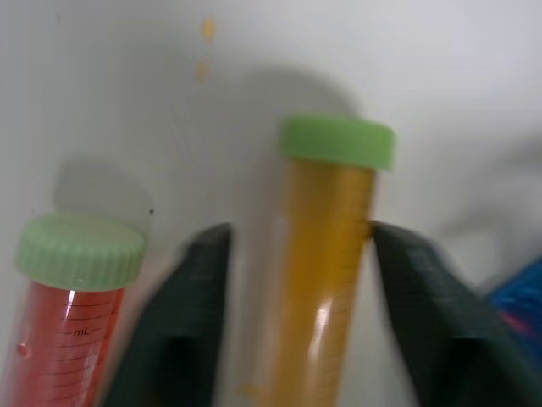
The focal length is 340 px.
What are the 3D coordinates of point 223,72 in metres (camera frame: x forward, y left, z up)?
(0.108, 0.015, 0.044)

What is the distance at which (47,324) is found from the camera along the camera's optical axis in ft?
0.331

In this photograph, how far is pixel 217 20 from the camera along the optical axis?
10.7cm

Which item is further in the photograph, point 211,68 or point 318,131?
point 211,68

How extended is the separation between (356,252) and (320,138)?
0.117 feet

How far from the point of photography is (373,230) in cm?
10.1

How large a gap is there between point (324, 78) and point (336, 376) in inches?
3.74

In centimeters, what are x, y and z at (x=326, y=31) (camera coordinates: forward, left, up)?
(10.6, -1.9, 5.7)

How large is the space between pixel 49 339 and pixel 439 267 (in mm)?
113

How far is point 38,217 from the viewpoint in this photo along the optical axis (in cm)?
11.7

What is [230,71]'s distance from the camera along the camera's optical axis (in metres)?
0.108

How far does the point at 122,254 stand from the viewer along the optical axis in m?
0.102

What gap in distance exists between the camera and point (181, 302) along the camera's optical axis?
6.6 centimetres

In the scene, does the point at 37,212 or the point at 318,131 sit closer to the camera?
the point at 318,131

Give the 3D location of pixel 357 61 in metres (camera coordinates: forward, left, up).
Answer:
(0.106, -0.029, 0.047)

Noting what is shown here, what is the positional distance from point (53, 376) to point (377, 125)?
0.402 feet

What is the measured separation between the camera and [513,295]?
0.365ft

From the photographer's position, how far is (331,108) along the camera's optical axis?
0.107 meters

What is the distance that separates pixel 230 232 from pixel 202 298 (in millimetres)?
34

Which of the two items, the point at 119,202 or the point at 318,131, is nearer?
the point at 318,131
